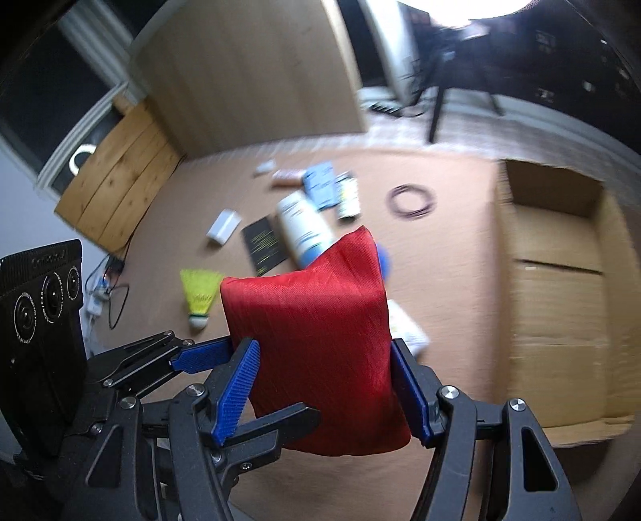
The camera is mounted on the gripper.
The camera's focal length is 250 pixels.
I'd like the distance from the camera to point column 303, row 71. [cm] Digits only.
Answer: 30.1
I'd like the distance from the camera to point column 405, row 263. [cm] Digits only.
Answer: 24.7
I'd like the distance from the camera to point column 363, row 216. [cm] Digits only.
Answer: 29.1
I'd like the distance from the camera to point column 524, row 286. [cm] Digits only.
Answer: 18.3
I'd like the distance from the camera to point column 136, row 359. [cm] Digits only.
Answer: 12.4
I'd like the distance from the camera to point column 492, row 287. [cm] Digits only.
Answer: 20.1
